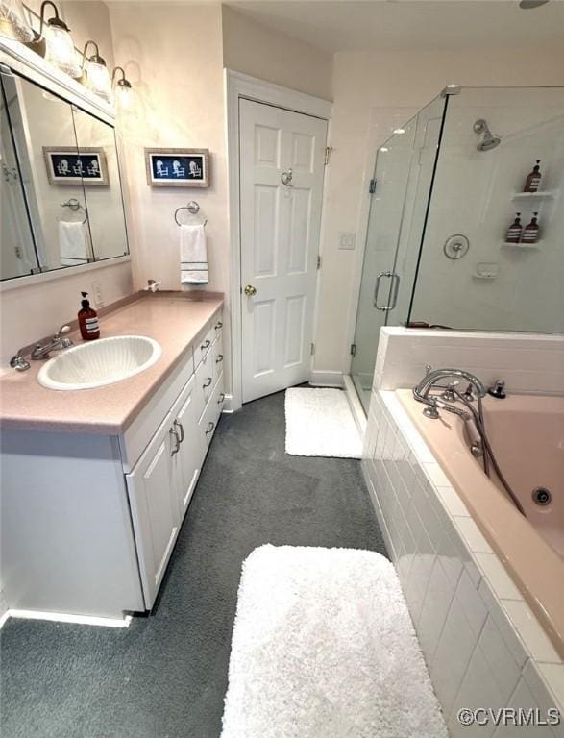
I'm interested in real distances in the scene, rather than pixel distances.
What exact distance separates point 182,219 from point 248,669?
2.22 meters

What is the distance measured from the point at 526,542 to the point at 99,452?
45.7 inches

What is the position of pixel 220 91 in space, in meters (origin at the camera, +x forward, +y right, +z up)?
(1.88, -0.34, 1.55)

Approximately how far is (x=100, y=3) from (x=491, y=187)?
2.42 metres

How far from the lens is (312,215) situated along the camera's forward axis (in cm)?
252

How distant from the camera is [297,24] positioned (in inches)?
74.5

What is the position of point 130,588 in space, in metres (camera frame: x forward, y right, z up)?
(1.12, -0.51, -0.74)

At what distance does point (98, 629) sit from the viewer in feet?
3.84

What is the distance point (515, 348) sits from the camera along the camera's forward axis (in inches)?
64.6

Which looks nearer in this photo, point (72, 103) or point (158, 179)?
point (72, 103)

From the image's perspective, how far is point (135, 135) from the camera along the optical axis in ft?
6.43

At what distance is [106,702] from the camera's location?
3.26 ft

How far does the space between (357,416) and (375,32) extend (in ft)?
7.74

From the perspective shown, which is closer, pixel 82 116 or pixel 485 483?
pixel 485 483

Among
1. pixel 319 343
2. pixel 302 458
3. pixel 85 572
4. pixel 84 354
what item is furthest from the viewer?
pixel 319 343

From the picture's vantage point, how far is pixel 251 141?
2.05 meters

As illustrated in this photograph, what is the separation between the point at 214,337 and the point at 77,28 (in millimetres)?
1551

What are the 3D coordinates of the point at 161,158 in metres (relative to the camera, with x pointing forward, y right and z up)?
(1.97, -0.71, 1.24)

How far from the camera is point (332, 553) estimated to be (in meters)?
1.46

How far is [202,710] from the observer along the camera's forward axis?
0.99 m

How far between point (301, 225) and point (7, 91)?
5.70 ft

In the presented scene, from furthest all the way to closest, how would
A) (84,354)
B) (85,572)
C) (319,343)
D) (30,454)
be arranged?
(319,343)
(84,354)
(85,572)
(30,454)

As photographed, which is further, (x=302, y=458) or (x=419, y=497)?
(x=302, y=458)
